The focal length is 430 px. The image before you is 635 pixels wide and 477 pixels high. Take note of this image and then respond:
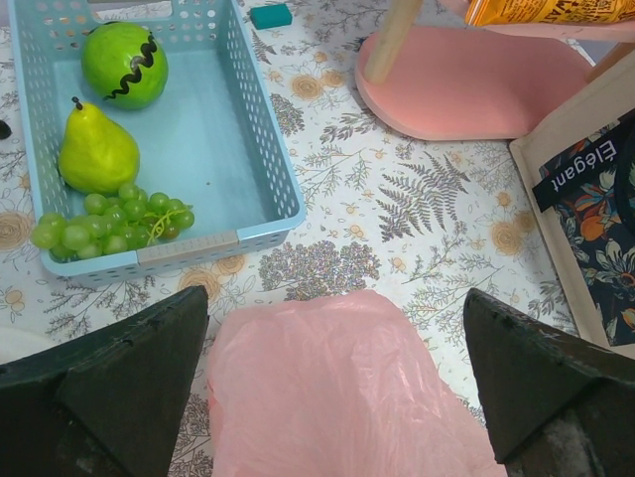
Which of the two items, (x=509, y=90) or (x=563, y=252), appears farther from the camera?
(x=509, y=90)

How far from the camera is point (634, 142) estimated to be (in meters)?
0.40

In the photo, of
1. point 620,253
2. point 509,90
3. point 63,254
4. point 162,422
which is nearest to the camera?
point 162,422

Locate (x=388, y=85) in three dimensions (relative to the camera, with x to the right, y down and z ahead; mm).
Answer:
(90, -192, 534)

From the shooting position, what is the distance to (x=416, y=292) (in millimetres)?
465

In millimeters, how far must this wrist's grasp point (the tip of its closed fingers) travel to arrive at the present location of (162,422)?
65

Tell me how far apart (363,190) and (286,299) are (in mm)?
162

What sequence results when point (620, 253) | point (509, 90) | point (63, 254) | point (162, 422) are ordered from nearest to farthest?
point (162, 422) → point (63, 254) → point (620, 253) → point (509, 90)

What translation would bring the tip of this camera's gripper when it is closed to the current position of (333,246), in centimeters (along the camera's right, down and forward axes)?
(1.3, -1.1, 31.8)

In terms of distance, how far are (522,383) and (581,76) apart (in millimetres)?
693

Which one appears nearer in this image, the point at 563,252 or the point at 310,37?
the point at 563,252

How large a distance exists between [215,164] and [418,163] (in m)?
0.25

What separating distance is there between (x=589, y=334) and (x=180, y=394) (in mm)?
506

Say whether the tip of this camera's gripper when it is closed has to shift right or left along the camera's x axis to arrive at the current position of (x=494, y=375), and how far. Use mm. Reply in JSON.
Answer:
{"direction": "right", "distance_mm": 44}

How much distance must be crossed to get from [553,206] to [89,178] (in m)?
0.51

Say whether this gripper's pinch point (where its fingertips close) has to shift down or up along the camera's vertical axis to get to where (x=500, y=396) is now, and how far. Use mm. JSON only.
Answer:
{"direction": "down", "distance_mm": 22}

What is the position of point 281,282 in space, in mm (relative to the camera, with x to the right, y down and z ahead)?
(-37, 45, 440)

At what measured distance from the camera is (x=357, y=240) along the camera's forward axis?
0.47 metres

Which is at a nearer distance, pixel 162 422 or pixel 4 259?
pixel 162 422

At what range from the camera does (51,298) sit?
0.39m

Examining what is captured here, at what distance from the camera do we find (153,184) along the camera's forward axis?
0.45 m

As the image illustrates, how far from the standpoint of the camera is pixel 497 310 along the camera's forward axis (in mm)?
116

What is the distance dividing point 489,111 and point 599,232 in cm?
20.8

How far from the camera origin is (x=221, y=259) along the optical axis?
1.431ft

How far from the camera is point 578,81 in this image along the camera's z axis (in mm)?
618

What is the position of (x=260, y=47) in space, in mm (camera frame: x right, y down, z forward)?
(-73, -246, 554)

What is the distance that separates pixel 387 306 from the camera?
32.2cm
